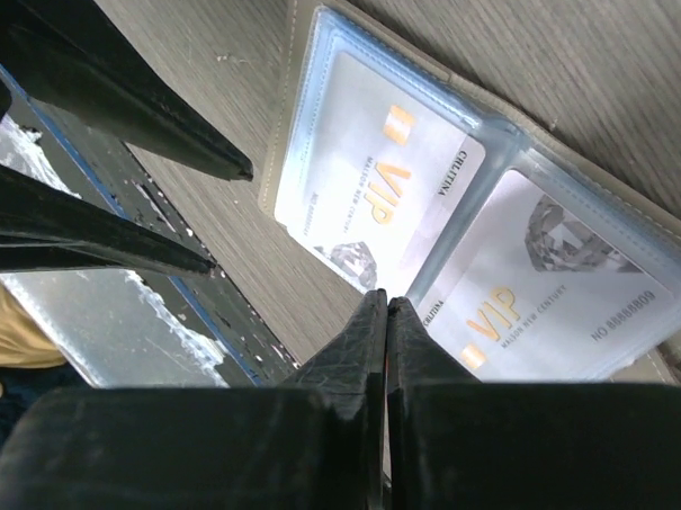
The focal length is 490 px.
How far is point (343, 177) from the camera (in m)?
0.169
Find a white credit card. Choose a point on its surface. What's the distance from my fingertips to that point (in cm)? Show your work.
Where the fingertips would meet: at (387, 305), depth ≈ 14.9 cm
White credit card: at (540, 304), depth ≈ 14.8 cm
Ahead = object depth − fingertip depth = 14.8 − 14.9 = -0.1 cm
Right of the fingertips ≈ 4.7 cm
Down from the fingertips ≈ 0.0 cm
Total distance = √(ahead² + right² + down²) = √((-0.1)² + 4.7² + 0.0²) = 4.7 cm
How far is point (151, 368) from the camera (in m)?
0.468
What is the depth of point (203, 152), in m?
0.154
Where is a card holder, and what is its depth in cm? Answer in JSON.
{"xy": [401, 144], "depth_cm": 14.8}
